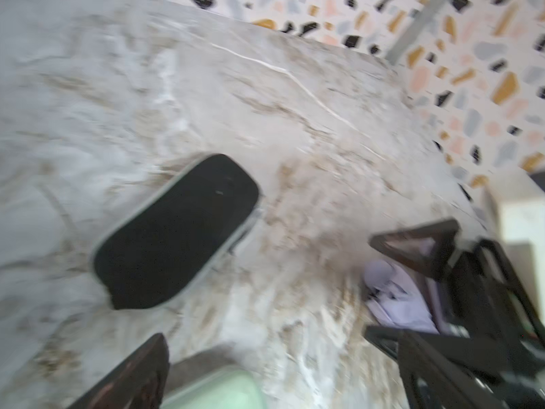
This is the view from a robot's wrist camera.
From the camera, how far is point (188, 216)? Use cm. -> 22.9 centimeters
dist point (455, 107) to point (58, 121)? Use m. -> 0.799 meters
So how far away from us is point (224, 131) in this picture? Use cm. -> 34.1 centimeters
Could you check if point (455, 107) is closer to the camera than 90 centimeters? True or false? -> true
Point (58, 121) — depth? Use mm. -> 259 millimeters
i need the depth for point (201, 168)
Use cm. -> 25.7 centimeters
